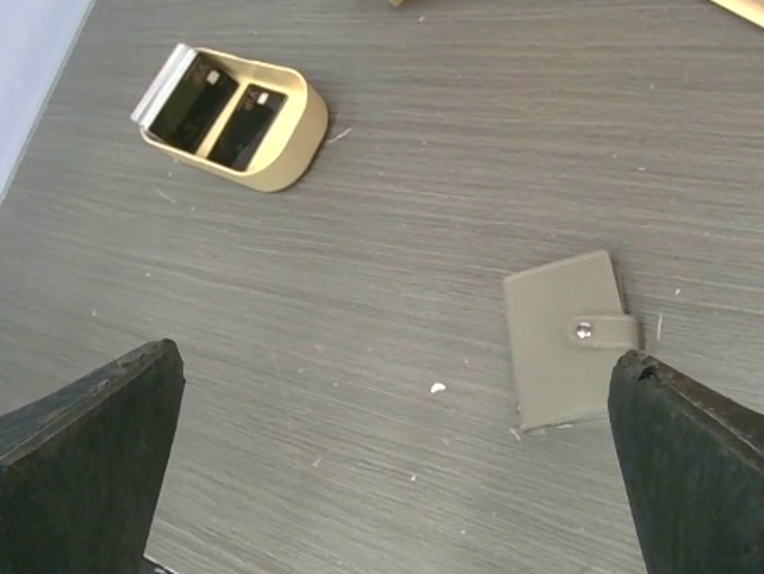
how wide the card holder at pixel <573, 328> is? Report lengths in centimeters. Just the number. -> 8.0
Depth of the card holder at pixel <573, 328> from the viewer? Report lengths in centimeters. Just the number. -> 46.0
